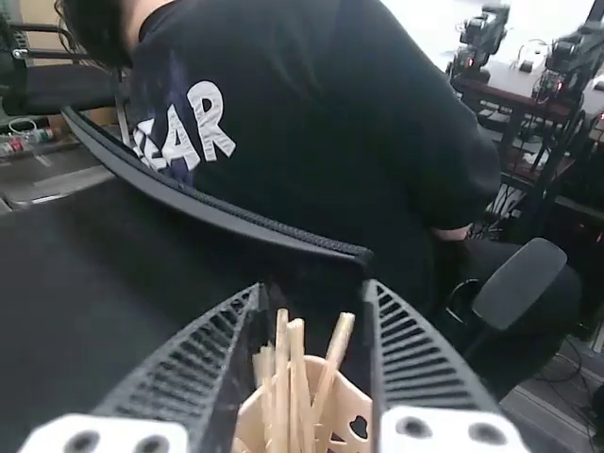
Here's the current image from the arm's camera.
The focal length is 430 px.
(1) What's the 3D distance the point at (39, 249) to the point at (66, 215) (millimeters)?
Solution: ~58 mm
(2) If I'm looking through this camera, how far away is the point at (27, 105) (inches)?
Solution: ~53 in
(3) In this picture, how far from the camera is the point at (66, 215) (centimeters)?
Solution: ~49 cm
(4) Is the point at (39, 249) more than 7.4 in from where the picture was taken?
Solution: yes
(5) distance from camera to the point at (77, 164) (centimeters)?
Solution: ~161 cm
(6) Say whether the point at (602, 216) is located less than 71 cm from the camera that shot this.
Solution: no
